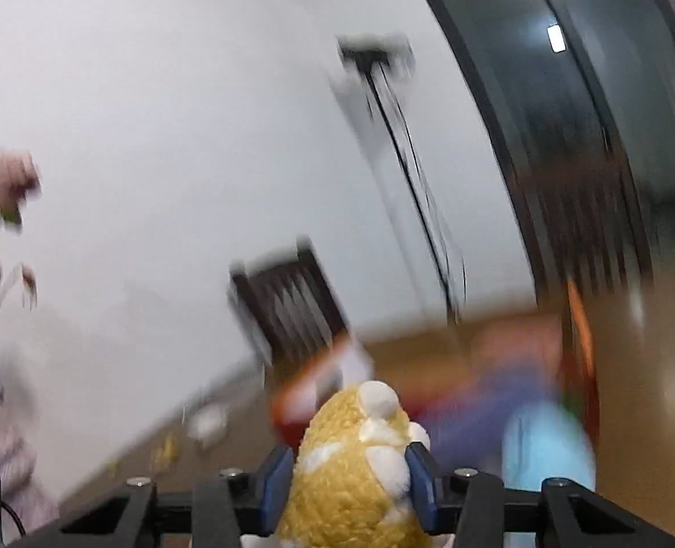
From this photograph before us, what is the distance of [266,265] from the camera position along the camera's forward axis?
3.827ft

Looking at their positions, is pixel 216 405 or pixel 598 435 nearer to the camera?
pixel 598 435

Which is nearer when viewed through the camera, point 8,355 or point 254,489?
point 254,489

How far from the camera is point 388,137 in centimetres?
202.6

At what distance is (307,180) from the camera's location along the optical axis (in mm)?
1577

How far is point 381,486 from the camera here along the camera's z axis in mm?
100

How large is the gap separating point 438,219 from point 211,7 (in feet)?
4.551

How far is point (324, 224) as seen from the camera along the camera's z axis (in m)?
1.600

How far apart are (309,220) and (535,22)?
1514 mm

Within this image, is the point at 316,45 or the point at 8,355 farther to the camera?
the point at 316,45

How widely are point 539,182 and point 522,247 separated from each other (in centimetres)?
76.4

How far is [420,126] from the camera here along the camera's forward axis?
6.408ft

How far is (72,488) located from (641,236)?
60.38 inches

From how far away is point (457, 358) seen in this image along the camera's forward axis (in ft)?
1.801

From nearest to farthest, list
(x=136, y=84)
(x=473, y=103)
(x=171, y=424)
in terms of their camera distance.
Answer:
(x=171, y=424), (x=136, y=84), (x=473, y=103)

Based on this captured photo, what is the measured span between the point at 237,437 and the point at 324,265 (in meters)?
0.989

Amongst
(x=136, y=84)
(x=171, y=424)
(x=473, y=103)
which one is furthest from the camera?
(x=473, y=103)

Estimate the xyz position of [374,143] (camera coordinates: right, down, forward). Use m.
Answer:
(0.175, -0.651, 2.053)

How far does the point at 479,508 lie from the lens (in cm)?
7.0

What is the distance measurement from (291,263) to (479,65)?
4.709ft

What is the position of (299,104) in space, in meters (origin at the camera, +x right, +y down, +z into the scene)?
(-0.159, -0.718, 1.694)

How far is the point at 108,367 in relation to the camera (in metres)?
0.745

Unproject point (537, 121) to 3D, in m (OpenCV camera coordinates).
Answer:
(0.942, -0.776, 1.818)
